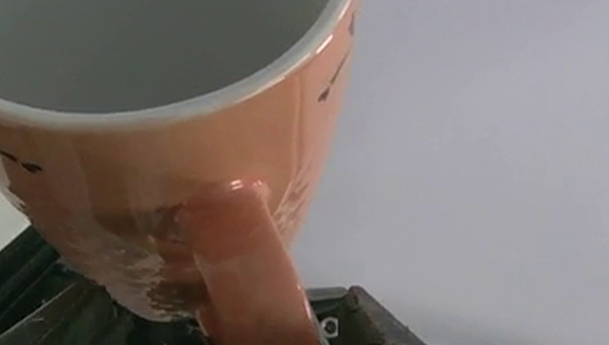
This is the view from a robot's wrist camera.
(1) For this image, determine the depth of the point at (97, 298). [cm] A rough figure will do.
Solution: 13 centimeters
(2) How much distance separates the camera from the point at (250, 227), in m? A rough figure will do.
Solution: 0.13 meters
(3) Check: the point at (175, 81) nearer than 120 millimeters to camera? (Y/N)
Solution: N
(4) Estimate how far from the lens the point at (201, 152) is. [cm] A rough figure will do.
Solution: 12 centimeters
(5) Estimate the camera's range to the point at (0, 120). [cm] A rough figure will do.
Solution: 11 centimeters
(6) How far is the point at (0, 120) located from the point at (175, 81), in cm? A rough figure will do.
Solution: 7 centimeters
